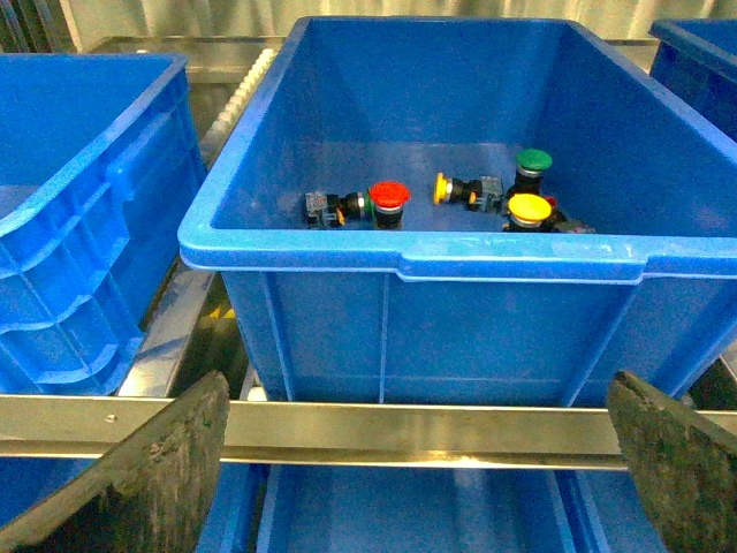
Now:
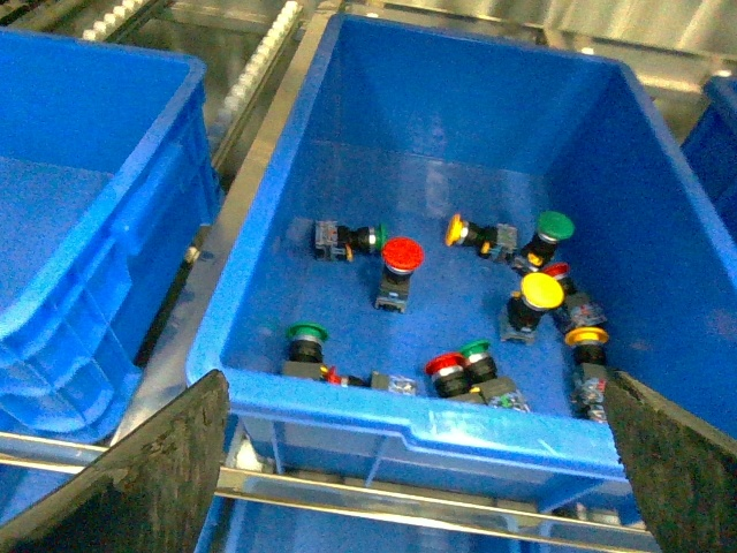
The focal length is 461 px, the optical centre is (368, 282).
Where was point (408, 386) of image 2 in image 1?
hidden
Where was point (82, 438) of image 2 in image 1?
[89, 392]
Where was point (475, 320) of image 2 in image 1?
hidden
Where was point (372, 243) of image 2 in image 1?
[362, 206]
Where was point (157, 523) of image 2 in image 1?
on the gripper
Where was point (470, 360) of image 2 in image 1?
hidden
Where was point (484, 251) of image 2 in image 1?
[471, 202]
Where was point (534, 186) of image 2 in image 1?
[513, 151]
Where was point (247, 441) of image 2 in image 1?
[254, 376]
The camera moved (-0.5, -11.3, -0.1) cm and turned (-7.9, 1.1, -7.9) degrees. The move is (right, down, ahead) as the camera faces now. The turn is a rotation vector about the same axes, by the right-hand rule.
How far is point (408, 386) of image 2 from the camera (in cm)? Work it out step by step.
Match in image 1: hidden, so can't triangulate
Depth by eye ≈ 39.3 cm
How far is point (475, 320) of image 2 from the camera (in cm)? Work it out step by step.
Match in image 1: hidden, so can't triangulate
Depth by eye ≈ 47.7 cm
